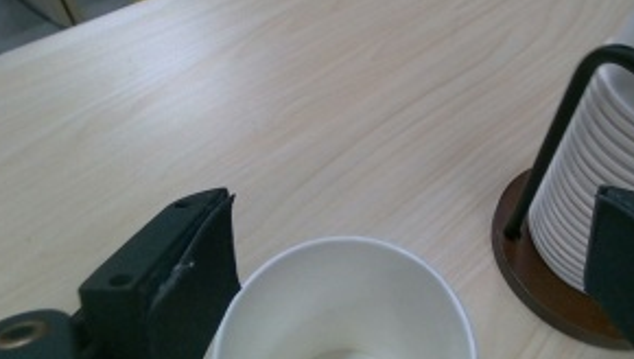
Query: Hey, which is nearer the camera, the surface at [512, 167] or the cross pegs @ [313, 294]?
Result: not in view
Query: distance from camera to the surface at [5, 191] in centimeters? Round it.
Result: approx. 27 cm
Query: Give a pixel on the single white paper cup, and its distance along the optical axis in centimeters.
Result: [344, 353], 21 cm
